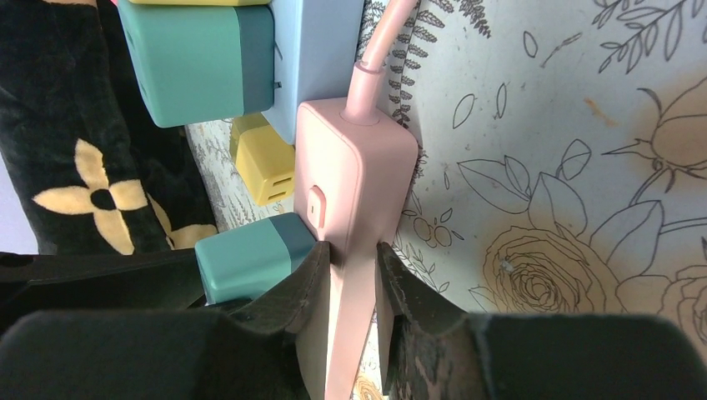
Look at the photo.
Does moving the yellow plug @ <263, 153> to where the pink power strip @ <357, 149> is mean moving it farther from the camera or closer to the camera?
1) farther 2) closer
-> 2) closer
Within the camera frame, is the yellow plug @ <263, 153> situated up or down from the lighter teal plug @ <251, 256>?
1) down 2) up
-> 2) up
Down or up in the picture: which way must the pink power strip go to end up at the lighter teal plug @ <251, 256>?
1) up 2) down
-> 2) down
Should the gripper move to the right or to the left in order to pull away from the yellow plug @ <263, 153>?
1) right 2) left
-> 1) right
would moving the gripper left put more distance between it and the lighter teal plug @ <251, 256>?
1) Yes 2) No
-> 2) No
